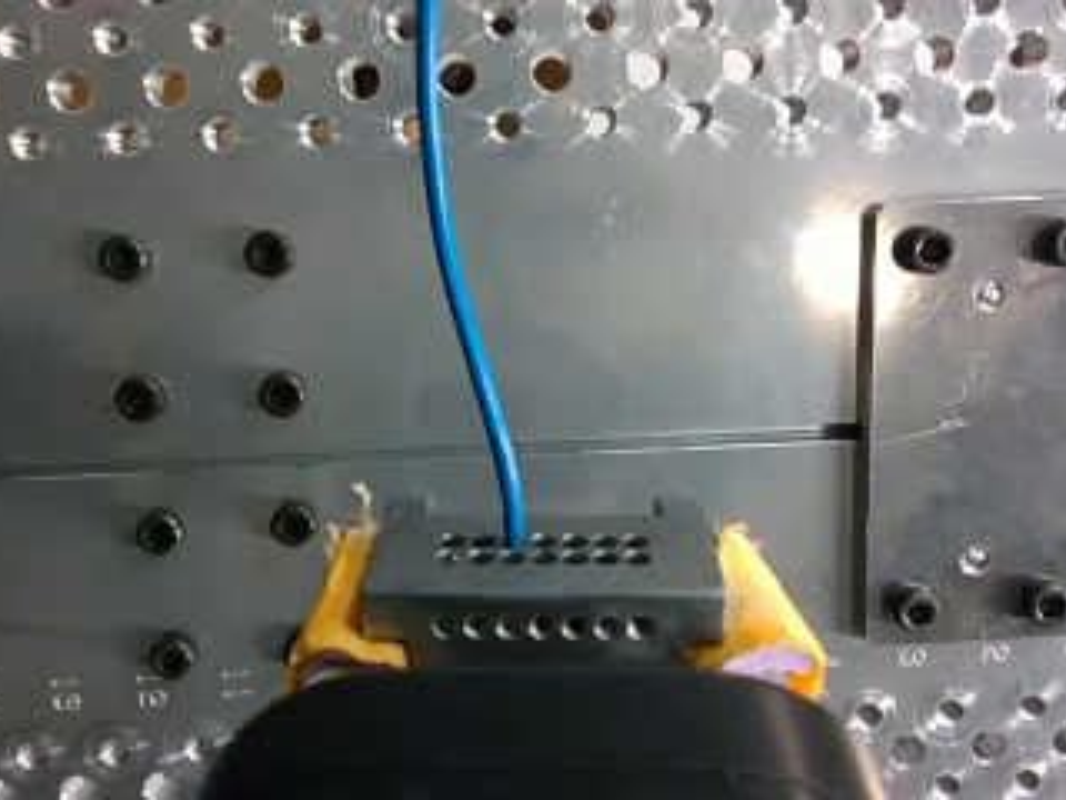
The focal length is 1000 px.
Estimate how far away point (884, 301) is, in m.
0.22
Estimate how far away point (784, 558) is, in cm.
23.4
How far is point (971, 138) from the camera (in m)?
0.21
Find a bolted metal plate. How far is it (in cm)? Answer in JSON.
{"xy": [981, 325], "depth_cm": 22.0}
